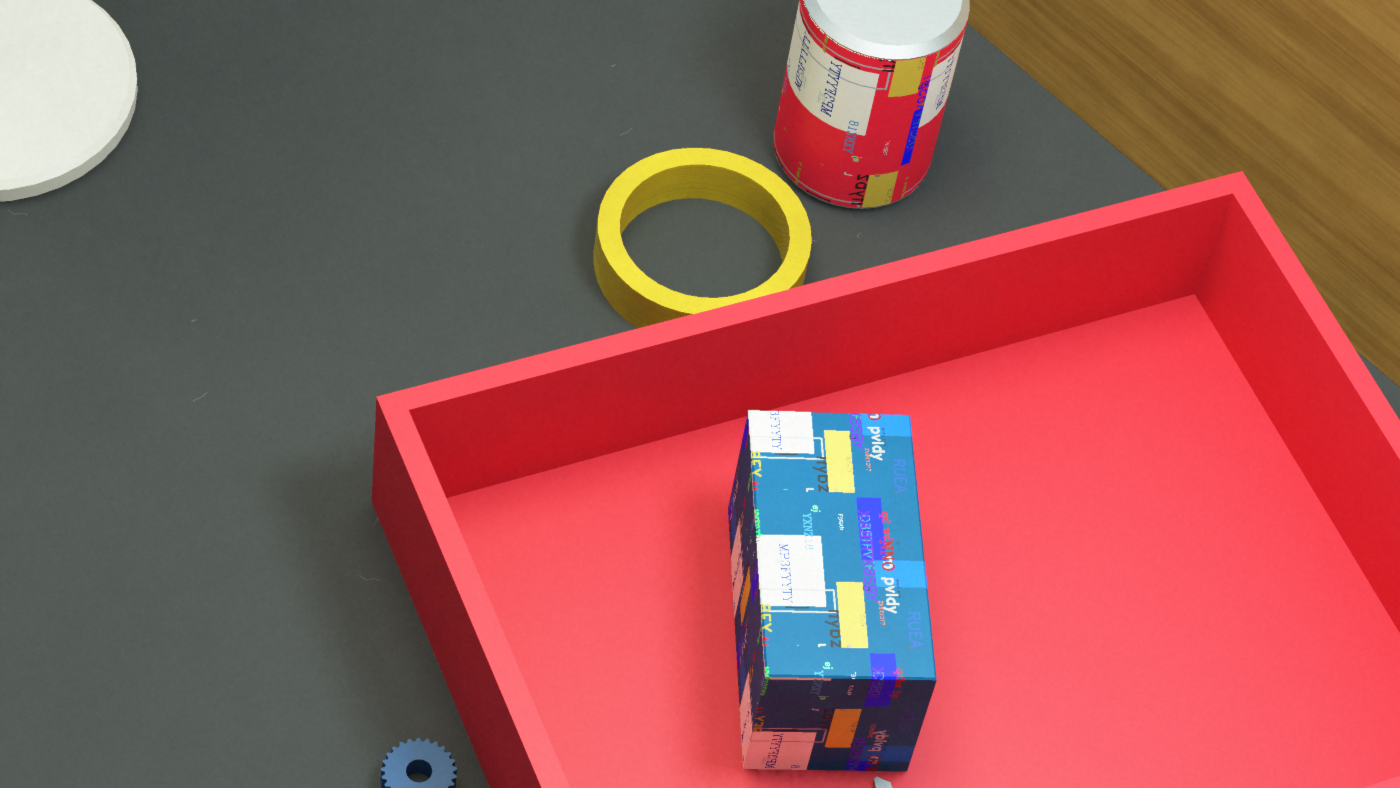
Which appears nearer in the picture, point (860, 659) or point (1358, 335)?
point (860, 659)

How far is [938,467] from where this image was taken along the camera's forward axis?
1382mm

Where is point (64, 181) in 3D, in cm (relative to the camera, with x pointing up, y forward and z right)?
(9.4, 141.9, -28.2)

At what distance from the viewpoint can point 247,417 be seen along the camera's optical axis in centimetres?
136.2

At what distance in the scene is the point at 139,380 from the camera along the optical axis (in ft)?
4.486

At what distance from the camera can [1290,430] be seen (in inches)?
55.23

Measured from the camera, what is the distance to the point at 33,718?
126.6 cm

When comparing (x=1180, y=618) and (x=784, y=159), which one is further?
(x=784, y=159)

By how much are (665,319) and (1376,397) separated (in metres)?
0.306

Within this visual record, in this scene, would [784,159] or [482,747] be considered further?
[784,159]

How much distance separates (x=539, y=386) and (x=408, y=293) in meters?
0.129

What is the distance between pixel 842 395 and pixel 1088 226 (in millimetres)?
130

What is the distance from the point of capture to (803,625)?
1241 mm

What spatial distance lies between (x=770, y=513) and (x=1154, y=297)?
264 millimetres

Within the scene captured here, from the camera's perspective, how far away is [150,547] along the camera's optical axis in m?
1.319

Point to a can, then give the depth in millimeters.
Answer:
(866, 96), 1400 millimeters

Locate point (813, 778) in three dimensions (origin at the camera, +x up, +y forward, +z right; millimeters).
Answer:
(-154, 1285, 46)

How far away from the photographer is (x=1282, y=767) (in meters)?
1.312
